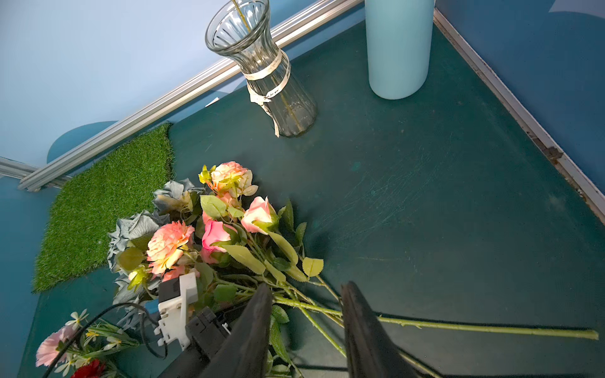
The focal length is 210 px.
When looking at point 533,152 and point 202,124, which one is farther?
point 202,124

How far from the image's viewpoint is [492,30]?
0.334m

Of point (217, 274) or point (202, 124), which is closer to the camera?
point (217, 274)

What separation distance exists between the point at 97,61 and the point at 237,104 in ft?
0.986

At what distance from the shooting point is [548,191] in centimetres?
27.6

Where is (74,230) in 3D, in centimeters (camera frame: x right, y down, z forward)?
(-66.7, 13.9, 61.9)

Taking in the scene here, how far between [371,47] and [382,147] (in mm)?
151

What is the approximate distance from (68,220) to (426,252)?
0.960 meters

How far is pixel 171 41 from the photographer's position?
0.455 meters

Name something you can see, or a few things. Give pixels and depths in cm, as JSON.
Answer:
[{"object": "dark green table", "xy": [425, 196], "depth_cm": 32.5}]

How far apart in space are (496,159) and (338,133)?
246 millimetres

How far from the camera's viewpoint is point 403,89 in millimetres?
370

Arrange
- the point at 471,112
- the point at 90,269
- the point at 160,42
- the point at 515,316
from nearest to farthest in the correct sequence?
the point at 515,316 → the point at 471,112 → the point at 160,42 → the point at 90,269

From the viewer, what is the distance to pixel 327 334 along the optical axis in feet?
1.004

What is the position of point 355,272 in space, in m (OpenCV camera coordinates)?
(0.082, 0.132, 0.323)

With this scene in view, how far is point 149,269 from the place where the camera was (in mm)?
353

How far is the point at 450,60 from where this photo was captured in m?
0.386

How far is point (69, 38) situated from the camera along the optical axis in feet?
1.367
